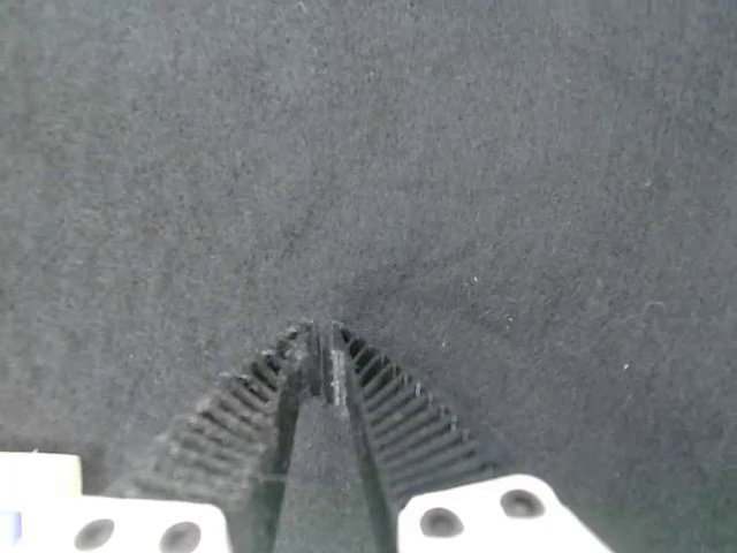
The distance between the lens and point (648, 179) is 5.4 inches.
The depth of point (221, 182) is 5.1 inches.
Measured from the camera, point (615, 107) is 5.3 inches away.
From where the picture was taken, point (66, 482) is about 5.1 inches away.
